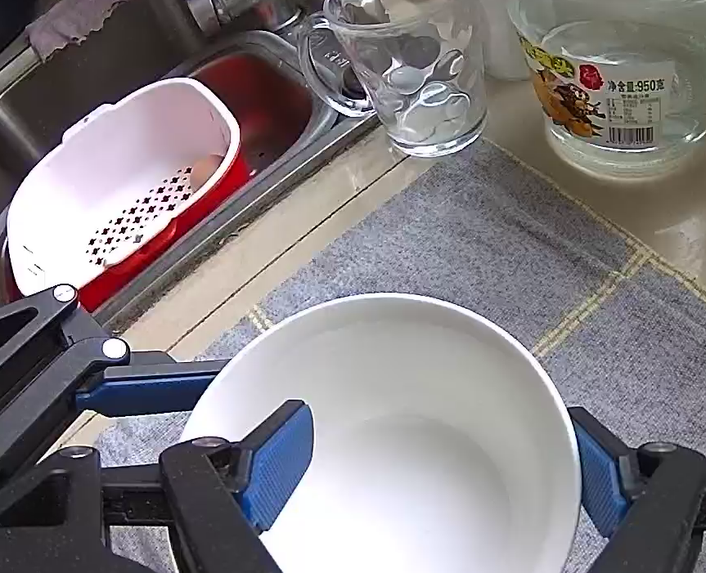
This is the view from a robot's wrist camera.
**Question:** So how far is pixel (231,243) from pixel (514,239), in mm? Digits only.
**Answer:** 163

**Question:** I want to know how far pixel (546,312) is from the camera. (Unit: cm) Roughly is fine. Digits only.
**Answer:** 26

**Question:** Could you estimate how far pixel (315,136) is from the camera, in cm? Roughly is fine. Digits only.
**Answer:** 38

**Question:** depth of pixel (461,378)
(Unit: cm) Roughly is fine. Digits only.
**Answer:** 14

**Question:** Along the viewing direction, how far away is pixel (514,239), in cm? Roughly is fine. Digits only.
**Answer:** 28

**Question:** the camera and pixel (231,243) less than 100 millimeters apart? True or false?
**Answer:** false

